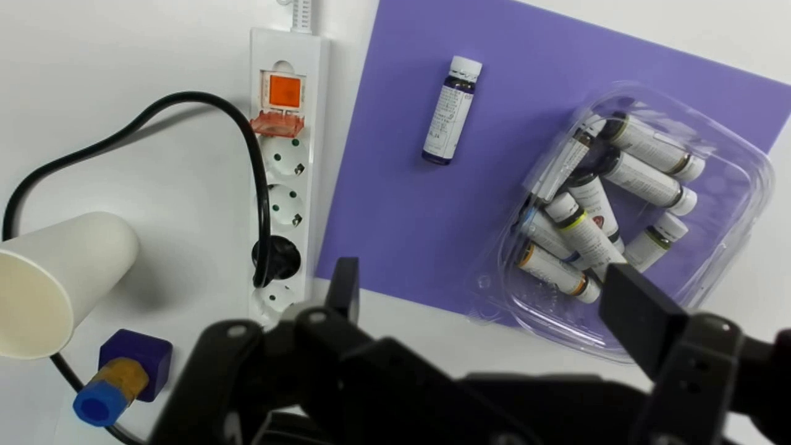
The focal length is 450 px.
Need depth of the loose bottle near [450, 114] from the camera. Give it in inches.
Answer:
13.1
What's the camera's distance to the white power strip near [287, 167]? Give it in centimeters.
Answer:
34.8
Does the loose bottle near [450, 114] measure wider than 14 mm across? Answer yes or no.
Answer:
Yes.
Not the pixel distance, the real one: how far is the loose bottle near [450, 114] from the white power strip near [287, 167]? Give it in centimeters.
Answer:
13.0
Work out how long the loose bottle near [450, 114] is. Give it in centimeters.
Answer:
7.7
